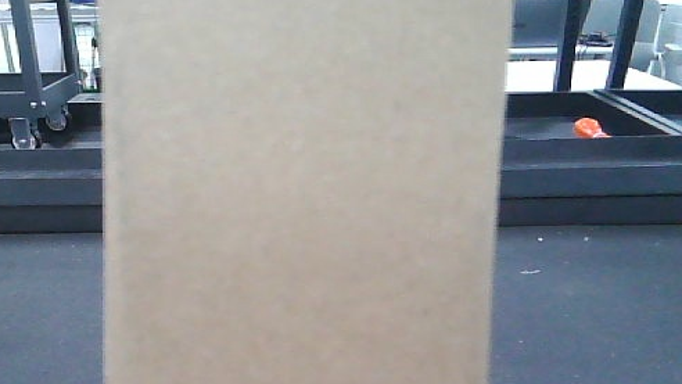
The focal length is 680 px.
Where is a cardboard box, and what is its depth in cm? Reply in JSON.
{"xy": [297, 241], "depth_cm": 8.4}
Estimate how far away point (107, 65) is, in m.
0.083
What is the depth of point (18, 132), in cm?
162.7
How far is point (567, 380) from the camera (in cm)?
61.1
